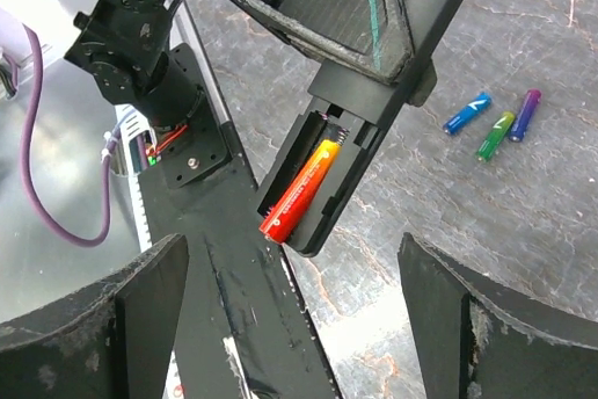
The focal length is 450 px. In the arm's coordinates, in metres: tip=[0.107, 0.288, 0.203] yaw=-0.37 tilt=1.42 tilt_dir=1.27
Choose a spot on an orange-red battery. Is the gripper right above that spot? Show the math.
Orange-red battery: pixel (293, 204)
Where the gripper would land: (404, 348)
Offset right in the image ≈ -0.003 m
Offset up in the image ≈ 0.019 m
Image right, in the arm's axes = (cos(yaw), sin(yaw)) = (cos(-0.37), sin(-0.37)) = (0.932, -0.362)
Image up, in the arm's axes = (-sin(yaw), cos(yaw)) = (0.362, 0.932)
Move = offset right × image right + offset up × image up = -0.003 × (0.932, -0.362) + 0.019 × (0.362, 0.932) = (0.004, 0.019) m
Target = tip + move = (0.107, 0.288) + (0.004, 0.019) = (0.111, 0.307) m
Distance to move = √(0.004² + 0.019²) = 0.019 m
Lined up (within 0.02 m)? 0.019 < 0.02, so yes
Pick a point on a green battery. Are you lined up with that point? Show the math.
Green battery: pixel (491, 142)
Where the gripper would land: (404, 348)
Offset right in the image ≈ 0.084 m
Offset up in the image ≈ 0.138 m
Image right, in the arm's axes = (cos(yaw), sin(yaw)) = (cos(-0.37), sin(-0.37)) = (0.932, -0.362)
Image up, in the arm's axes = (-sin(yaw), cos(yaw)) = (0.362, 0.932)
Move = offset right × image right + offset up × image up = 0.084 × (0.932, -0.362) + 0.138 × (0.362, 0.932) = (0.128, 0.098) m
Target = tip + move = (0.107, 0.288) + (0.128, 0.098) = (0.235, 0.386) m
Distance to move = √(0.128² + 0.098²) = 0.161 m
Lined up (within 0.02 m)? 0.161 ≥ 0.02, so no
